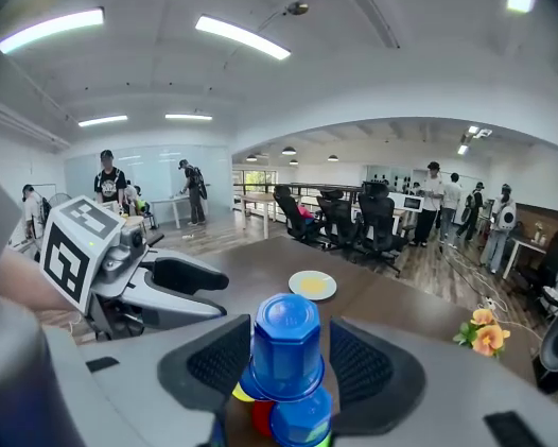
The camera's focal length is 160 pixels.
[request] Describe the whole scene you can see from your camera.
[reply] I'm looking across a dark tabletop in a large, bright room with white walls, strip lights and a wood-look floor. Blue cups are right in front of me between my gripper's dark fingers, with a plate beyond them and another gripper bearing black-and-white markers to the left. Several people are standing around the room, and black office chairs are gathered on the far side of the table.
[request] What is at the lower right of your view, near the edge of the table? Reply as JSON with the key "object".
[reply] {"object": "orange-yellow flowers with green leaves"}
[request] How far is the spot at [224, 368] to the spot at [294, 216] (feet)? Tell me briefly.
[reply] About 6.8 ft apart.
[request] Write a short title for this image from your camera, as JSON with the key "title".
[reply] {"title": "Gripping Blue Cups in a Busy Open Workspace"}
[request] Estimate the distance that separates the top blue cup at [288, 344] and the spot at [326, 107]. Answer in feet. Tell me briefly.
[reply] Roughly 11.3 ft in a straight line.
